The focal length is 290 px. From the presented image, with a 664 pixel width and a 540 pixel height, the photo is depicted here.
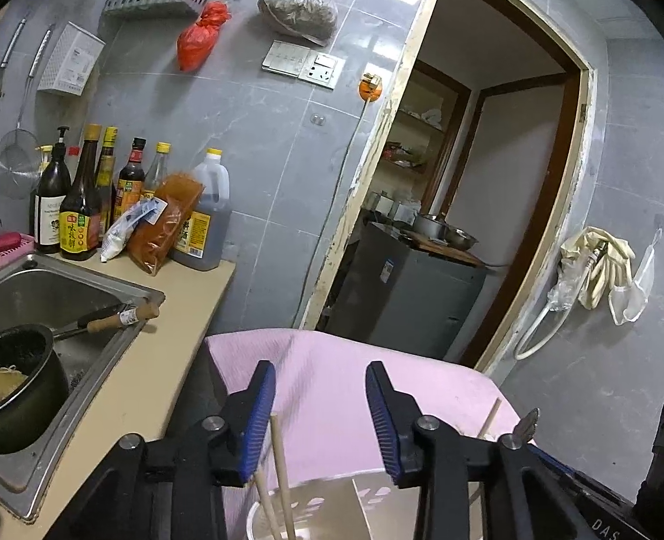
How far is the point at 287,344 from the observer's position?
39.7cm

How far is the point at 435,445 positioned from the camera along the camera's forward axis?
2.50 inches

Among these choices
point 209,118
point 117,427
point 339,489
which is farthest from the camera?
point 209,118

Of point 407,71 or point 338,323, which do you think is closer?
point 407,71

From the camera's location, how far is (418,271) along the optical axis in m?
1.151

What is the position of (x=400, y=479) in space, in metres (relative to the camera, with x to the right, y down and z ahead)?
(0.019, 0.055, 0.060)

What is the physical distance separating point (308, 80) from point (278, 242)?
39.3 cm

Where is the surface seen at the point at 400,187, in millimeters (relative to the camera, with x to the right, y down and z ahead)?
(510, -617, 2037)

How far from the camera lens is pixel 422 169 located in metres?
1.955

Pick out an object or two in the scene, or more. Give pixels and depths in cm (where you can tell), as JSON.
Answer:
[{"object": "sink", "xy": [45, 293]}, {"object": "black pot", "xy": [2, 391]}, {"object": "white slotted utensil holder", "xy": [321, 493], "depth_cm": 13.7}]

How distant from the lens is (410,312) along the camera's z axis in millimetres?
1222

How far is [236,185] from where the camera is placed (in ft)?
1.993

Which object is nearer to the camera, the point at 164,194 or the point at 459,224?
the point at 164,194

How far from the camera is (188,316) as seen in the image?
1.331 ft

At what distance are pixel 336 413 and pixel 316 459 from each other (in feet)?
0.244

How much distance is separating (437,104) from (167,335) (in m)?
2.252

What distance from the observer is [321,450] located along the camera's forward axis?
0.893 feet

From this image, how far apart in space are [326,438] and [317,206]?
501 mm
